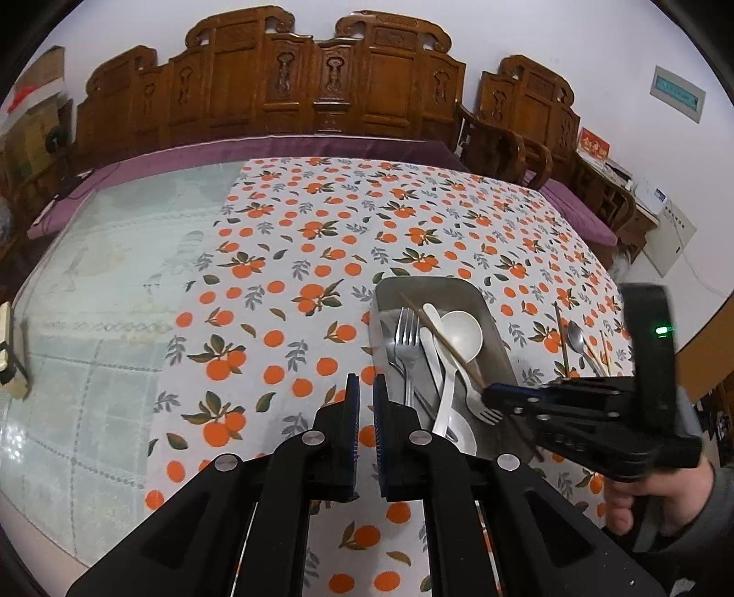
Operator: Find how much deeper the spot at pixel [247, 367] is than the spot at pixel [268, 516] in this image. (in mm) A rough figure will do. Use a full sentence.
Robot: From the viewpoint, the spot at pixel [247, 367] is farther than the spot at pixel [268, 516] by approximately 215mm.
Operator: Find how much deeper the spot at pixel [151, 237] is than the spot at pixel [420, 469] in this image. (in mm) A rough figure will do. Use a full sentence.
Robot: From the viewpoint, the spot at pixel [151, 237] is farther than the spot at pixel [420, 469] by approximately 303mm.
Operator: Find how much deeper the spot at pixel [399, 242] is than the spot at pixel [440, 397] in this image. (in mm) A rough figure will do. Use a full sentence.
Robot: From the viewpoint, the spot at pixel [399, 242] is farther than the spot at pixel [440, 397] by approximately 157mm.
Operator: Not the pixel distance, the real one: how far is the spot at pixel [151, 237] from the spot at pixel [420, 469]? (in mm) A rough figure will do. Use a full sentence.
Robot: From the spot at pixel [151, 237] to the spot at pixel [420, 469] it is 524mm.
